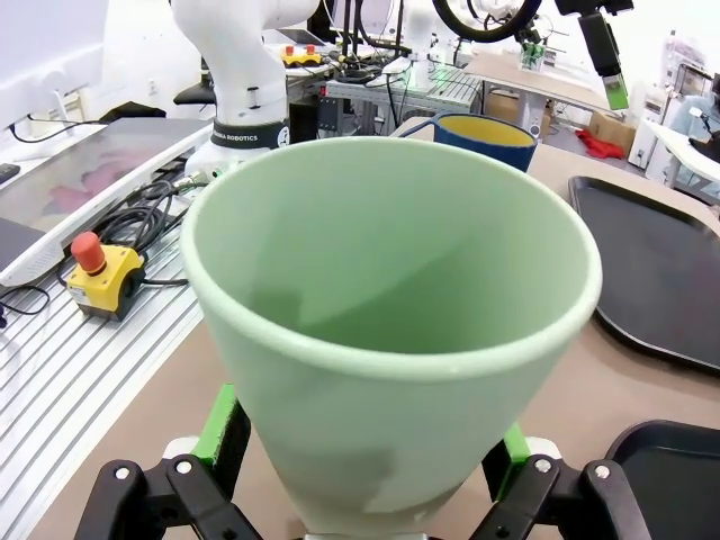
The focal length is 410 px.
**Let me know the depth of pixel 169,498. Tell me briefly.**
It's roughly 8.0 centimetres from the lens.

**Say which is more distant from the camera: pixel 392,19 or the mint-green tumbler located at 388,339. Tell me briefly.**
That would be pixel 392,19.

**does the camera sit more than 20 centimetres from pixel 690,342**
Yep.

